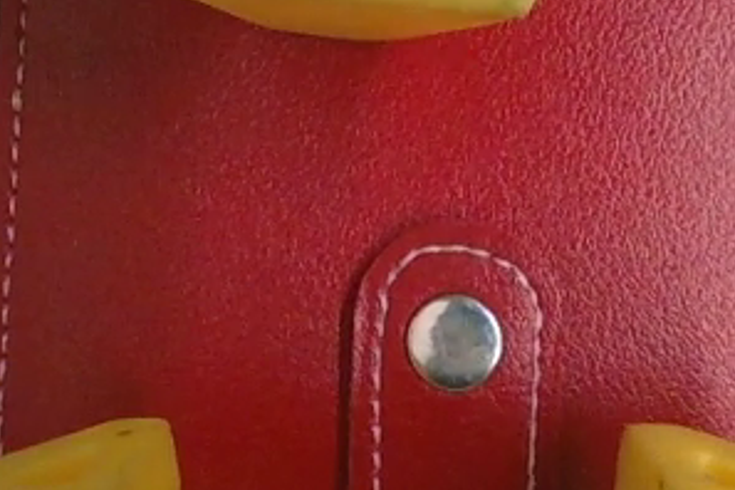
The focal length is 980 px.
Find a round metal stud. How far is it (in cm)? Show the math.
Location: (456, 337)
Edge pixels: (407, 342), (501, 342)
Size in the image = 501 - 407 = 94 px
True size ~ 1.0 cm
Distance = focal length * true size / size in the image = 980 * 1.0 / 94 = 10.4 cm
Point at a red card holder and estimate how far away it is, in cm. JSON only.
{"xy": [676, 176], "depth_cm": 11.0}
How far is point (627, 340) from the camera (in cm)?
10.8
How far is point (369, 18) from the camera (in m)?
0.088
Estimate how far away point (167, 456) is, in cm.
9.0
